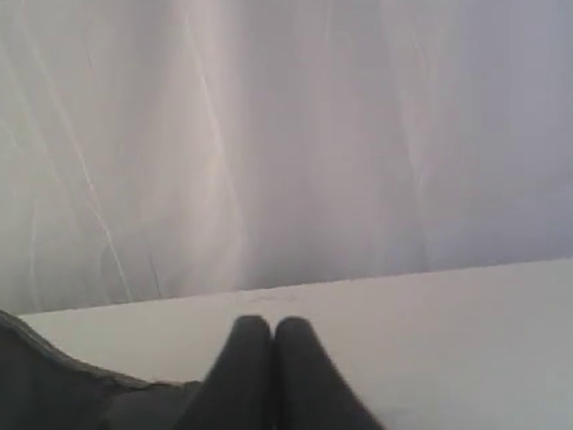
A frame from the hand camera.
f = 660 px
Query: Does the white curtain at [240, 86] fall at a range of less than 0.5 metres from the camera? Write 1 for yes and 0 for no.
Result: 0
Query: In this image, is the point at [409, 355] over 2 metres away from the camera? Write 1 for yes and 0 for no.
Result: 0
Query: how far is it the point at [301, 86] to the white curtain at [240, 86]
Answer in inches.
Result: 3.2 inches
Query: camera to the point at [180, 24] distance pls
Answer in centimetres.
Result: 84.0 centimetres
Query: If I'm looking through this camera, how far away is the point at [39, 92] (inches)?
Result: 35.8 inches
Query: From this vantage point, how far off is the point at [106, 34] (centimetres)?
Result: 86.0 centimetres
